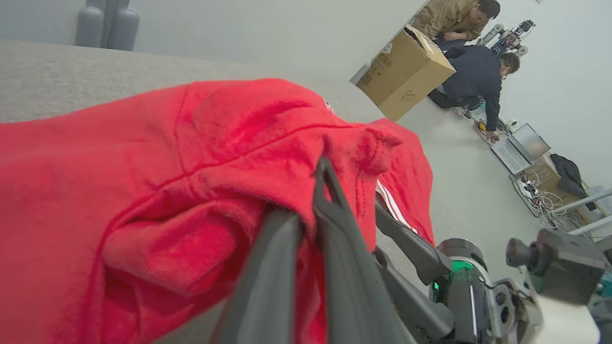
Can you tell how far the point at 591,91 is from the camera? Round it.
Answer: Roughly 8 feet.
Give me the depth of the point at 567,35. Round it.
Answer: Roughly 8 feet.
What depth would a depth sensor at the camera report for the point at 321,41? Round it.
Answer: Roughly 3 feet.
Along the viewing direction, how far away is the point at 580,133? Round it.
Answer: Roughly 8 feet.
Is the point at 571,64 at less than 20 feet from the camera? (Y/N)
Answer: Y.
